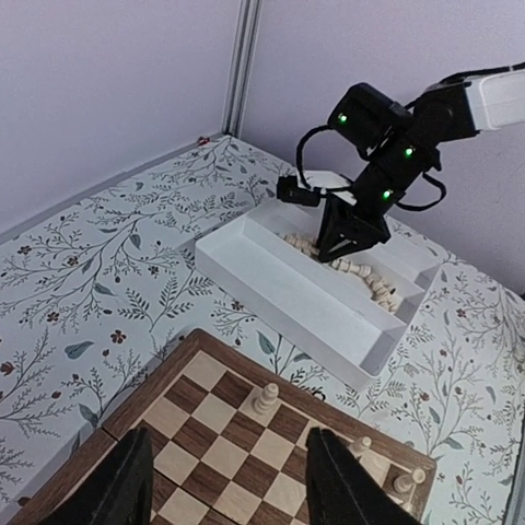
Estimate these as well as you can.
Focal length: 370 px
Is the white tray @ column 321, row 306 positioned to the left or right of the gripper in this frame? right
What two moves in the plane normal to the approach direction would put the TCP in line with the board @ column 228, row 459? left by 1 mm, down by 187 mm
How much farther forward along the tool axis is the floral cloth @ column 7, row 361 than the fingertips? roughly 192 mm
Looking down the gripper's axis, how far ahead of the tips is the white tray? roughly 320 mm
Checking: how far is the board from my camera right now? roughly 281 mm
